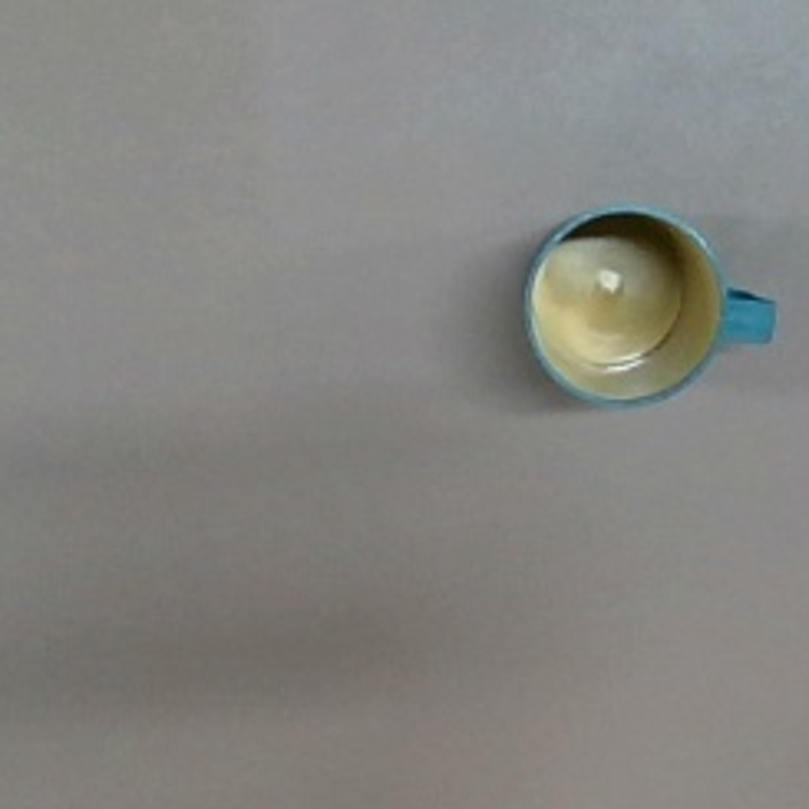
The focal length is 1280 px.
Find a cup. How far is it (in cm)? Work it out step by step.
Position in the image: (635, 305)
Edge pixels: (536, 354), (715, 255)
Span in the image = sqrt((715 - 536)^2 + (354 - 255)^2) = 205 px
Actual span ≈ 9.4 cm
Distance from the camera = focal length * actual span / span in the image = 1280 * 9.4 / 205 = 58.7 cm
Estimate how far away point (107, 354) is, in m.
0.63
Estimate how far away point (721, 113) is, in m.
0.59
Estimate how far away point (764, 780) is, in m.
0.67
